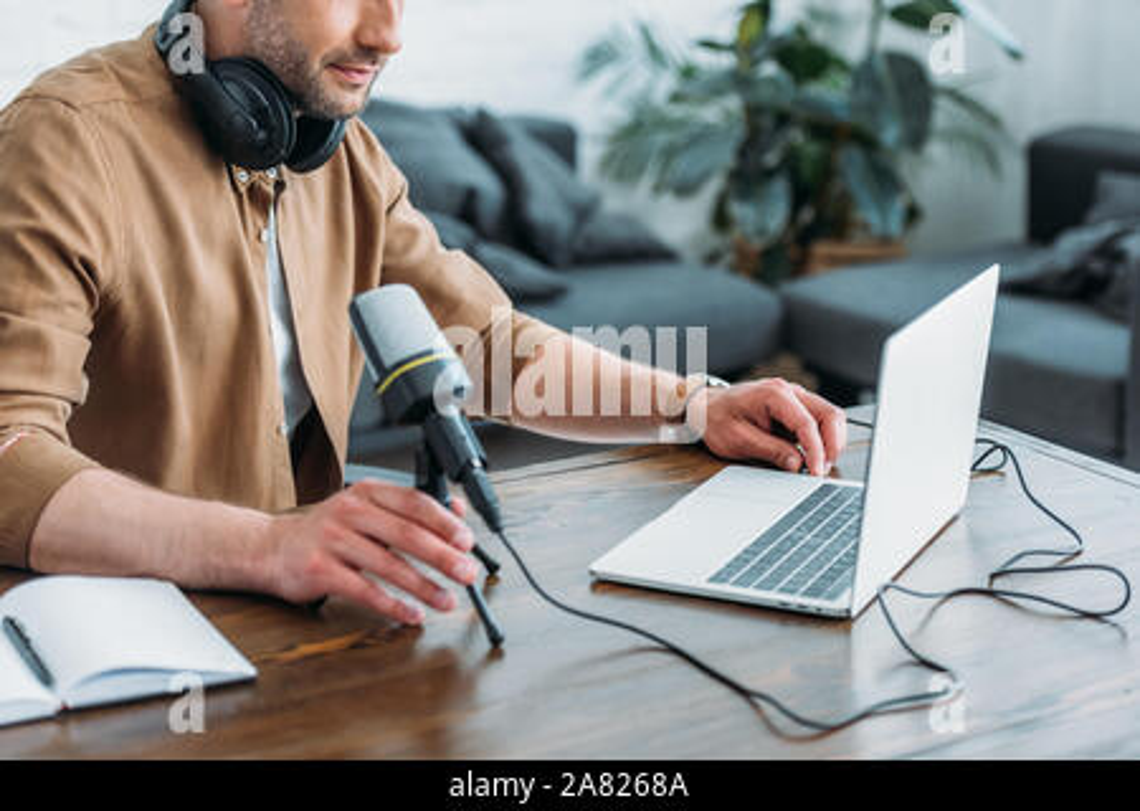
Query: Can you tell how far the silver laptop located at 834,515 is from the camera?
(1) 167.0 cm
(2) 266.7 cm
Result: 1
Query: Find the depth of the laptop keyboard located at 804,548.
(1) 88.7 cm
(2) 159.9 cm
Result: 2
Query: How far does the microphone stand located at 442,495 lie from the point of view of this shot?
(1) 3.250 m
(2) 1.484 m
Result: 2
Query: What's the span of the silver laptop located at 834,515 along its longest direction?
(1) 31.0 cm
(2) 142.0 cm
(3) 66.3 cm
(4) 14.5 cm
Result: 1
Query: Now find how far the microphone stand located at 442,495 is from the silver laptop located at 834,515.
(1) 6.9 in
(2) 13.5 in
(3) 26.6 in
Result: 2
